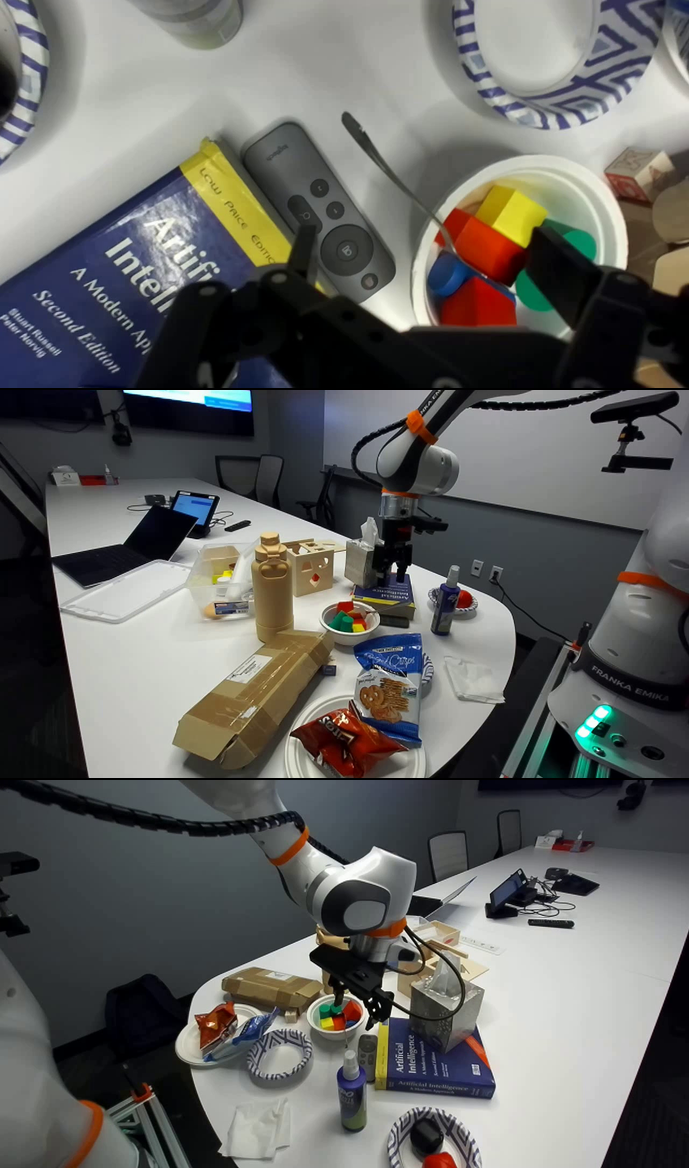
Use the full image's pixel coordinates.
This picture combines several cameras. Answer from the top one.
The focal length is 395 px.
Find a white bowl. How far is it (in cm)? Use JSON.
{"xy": [613, 226], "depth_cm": 26.1}
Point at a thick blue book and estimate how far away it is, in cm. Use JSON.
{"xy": [150, 270], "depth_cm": 22.7}
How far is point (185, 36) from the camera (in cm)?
20.5
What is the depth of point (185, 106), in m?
0.26
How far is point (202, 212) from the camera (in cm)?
22.7
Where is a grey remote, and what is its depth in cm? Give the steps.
Position in the image: (279, 161)
Edges: (265, 135), (376, 291)
Span in pixels = sqrt((376 - 265)**2 + (291 - 135)**2) = 191 px
Actual span ~ 14.2 cm
Distance = focal length * actual span / span in pixels = 395 * 14.2 / 191 = 29.4 cm
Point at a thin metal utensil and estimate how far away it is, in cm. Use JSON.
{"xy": [395, 180], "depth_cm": 29.0}
